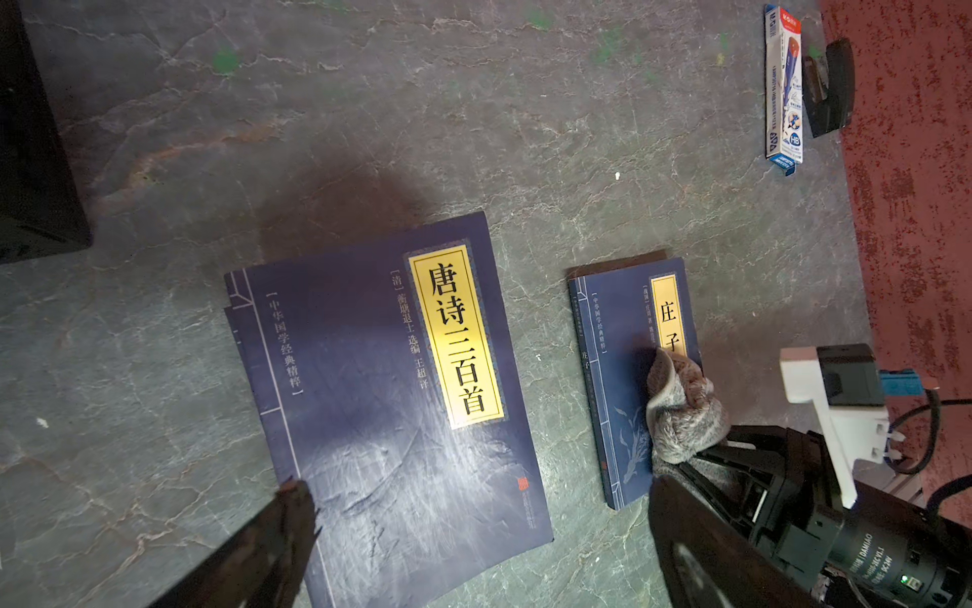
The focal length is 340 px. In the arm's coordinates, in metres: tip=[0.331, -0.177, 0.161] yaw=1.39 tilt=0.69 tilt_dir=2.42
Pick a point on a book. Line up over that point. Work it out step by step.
Book: at (372, 332)
Where the gripper would land: (412, 422)
Offset right in the image ≈ -0.021 m
Offset up in the image ≈ 0.044 m
Image right, in the arm's axes = (cos(yaw), sin(yaw)) = (cos(1.39), sin(1.39)) = (0.180, 0.984)
Image up, in the arm's axes = (-sin(yaw), cos(yaw)) = (-0.984, 0.180)
Move = offset right × image right + offset up × image up = -0.021 × (0.180, 0.984) + 0.044 × (-0.984, 0.180) = (-0.047, -0.013) m
Target = tip + move = (0.331, -0.177) + (-0.047, -0.013) = (0.284, -0.190) m
Length of the move = √((-0.047)² + (-0.013)²) = 0.049 m
Lined up before moving (within 0.02 m)? 0.049 ≥ 0.02, so no
